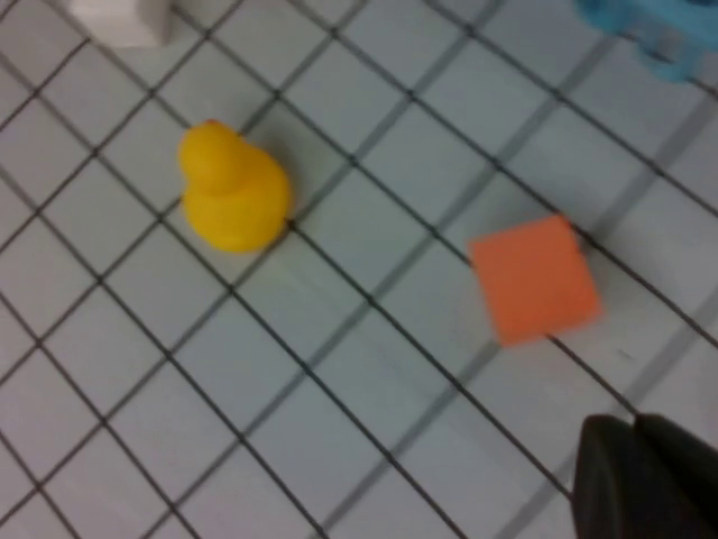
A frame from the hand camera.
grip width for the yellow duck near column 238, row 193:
2.1 inches
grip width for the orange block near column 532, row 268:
1.5 inches
